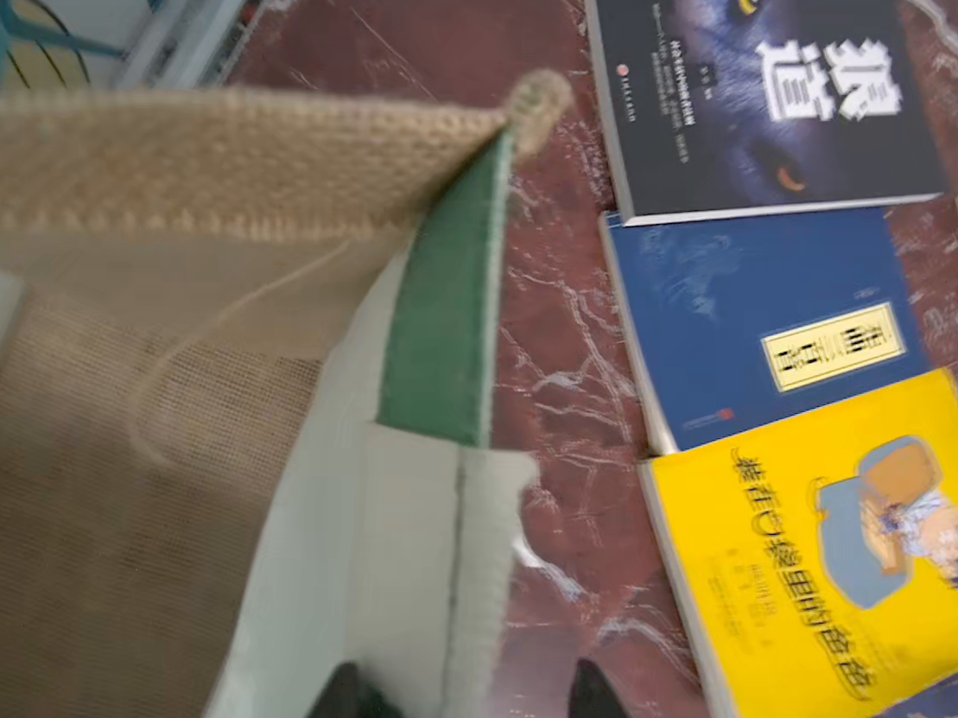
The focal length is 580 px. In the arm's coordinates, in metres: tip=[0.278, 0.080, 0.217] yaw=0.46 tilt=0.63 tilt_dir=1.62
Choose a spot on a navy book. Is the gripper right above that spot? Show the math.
Navy book: at (769, 320)
Spot straight below the gripper: (353, 510)
Error right in the picture ≈ 0.234 m
Error up in the picture ≈ 0.093 m
Picture right, in the arm's axes = (cos(yaw), sin(yaw)) = (cos(0.46), sin(0.46)) = (0.896, 0.444)
Picture up, in the arm's axes = (-sin(yaw), cos(yaw)) = (-0.444, 0.896)
Move = error right × picture right + error up × picture up = 0.234 × (0.896, 0.444) + 0.093 × (-0.444, 0.896) = (0.168, 0.187) m
Target = tip + move = (0.278, 0.080) + (0.168, 0.187) = (0.446, 0.267) m
Distance to move = √(0.168² + 0.187²) = 0.251 m
Lined up (within 0.02 m)? 0.251 ≥ 0.02, so no
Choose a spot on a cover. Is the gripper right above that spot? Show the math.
Cover: at (751, 61)
Spot straight below the gripper: (353, 510)
Error right in the picture ≈ 0.225 m
Error up in the picture ≈ 0.235 m
Picture right, in the arm's axes = (cos(yaw), sin(yaw)) = (cos(0.46), sin(0.46)) = (0.896, 0.444)
Picture up, in the arm's axes = (-sin(yaw), cos(yaw)) = (-0.444, 0.896)
Move = error right × picture right + error up × picture up = 0.225 × (0.896, 0.444) + 0.235 × (-0.444, 0.896) = (0.097, 0.310) m
Target = tip + move = (0.278, 0.080) + (0.097, 0.310) = (0.375, 0.390) m
Distance to move = √(0.097² + 0.310²) = 0.325 m
Lined up (within 0.02 m)? 0.325 ≥ 0.02, so no
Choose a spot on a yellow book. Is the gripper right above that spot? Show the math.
Yellow book: at (843, 550)
Spot straight below the gripper: (353, 510)
Error right in the picture ≈ 0.265 m
Error up in the picture ≈ -0.029 m
Picture right, in the arm's axes = (cos(yaw), sin(yaw)) = (cos(0.46), sin(0.46)) = (0.896, 0.444)
Picture up, in the arm's axes = (-sin(yaw), cos(yaw)) = (-0.444, 0.896)
Move = error right × picture right + error up × picture up = 0.265 × (0.896, 0.444) + (-0.029) × (-0.444, 0.896) = (0.250, 0.092) m
Target = tip + move = (0.278, 0.080) + (0.250, 0.092) = (0.528, 0.172) m
Distance to move = √(0.250² + 0.092²) = 0.266 m
Lined up (within 0.02 m)? 0.266 ≥ 0.02, so no
